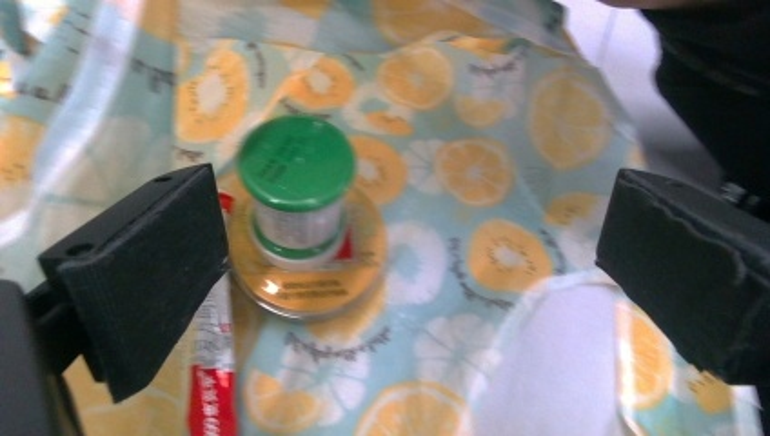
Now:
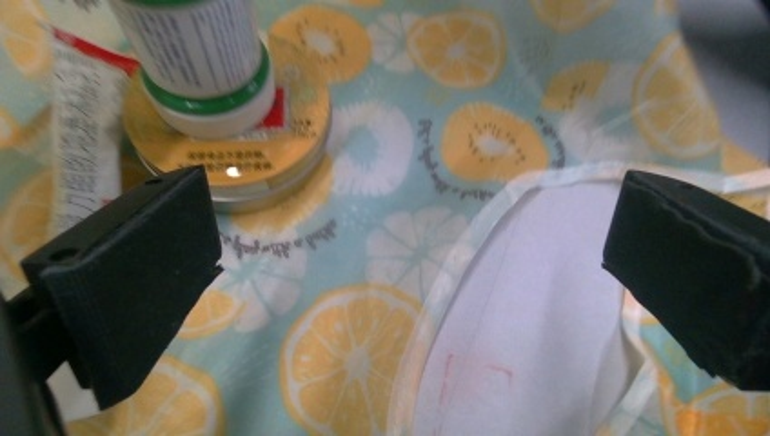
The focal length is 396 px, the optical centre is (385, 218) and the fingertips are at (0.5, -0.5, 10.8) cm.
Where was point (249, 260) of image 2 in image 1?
[324, 364]
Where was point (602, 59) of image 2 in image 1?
[590, 192]
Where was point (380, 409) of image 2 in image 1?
out of view
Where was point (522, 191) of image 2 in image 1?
[534, 299]
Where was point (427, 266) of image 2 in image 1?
[466, 367]
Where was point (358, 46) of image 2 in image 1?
[396, 171]
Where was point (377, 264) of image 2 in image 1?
[424, 364]
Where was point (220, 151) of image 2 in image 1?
[307, 281]
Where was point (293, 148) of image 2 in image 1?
[360, 275]
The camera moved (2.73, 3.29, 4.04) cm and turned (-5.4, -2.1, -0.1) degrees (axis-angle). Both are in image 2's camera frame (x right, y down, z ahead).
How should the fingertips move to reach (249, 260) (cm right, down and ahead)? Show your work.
Same point in image 1: (324, 364)
Lens distortion: small
Corrected for the turn = (324, 364) rotated by (5.4, 2.1, 0.1) degrees = (340, 322)
Shift in x = 340 - 249 = 91 px
Pixels from centre = 340 - 385 = -45 px
Depth = (focal length × move right - pixels from centre × move ahead) / shift = (396 × 2.73 - (-45) × 4.04) / 91 = (1081.08 - (-181.8)) / 91 = 1262.88 / 91 = 13.9 cm
Right of the camera = (x - centre x) × depth / focal length = (249 - 385) × 13.9 / 396 = -4.8 cm
Down from the camera = (y - centre y) × depth / focal length = (260 - 218) × 13.9 / 396 = 1.5 cm
Offset = (right, down, depth) - fingertips = (-4.8, 1.5, 13.9) - (0.5, -0.5, 10.8) = (-5.3, 2.0, 3.1) cm
Is that point where the fingertips would close? no
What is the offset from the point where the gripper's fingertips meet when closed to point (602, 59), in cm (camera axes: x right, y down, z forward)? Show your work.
Same point in image 1: (590, 192)
Lens distortion: small
Corrected for the turn = (590, 192) rotated by (5.4, 2.1, 0.1) degrees = (611, 154)
Shift in y = 154 - 59 = 95 px
Pixels from centre = 154 - 218 = -64 px
Depth = (focal length × move down - pixels from centre × move ahead) / shift = (396 × 3.29 - (-64) × 4.04) / 95 = (1302.84 - (-258.56)) / 95 = 1561.4 / 95 = 16.4 cm
Right of the camera ≈ 9.1 cm
Down from the camera ≈ -6.7 cm
Offset = (right, down, depth) - fingertips = (9.1, -6.7, 16.4) - (0.5, -0.5, 10.8) = (8.6, -6.2, 5.6) cm
Is that point where the fingertips would close? no
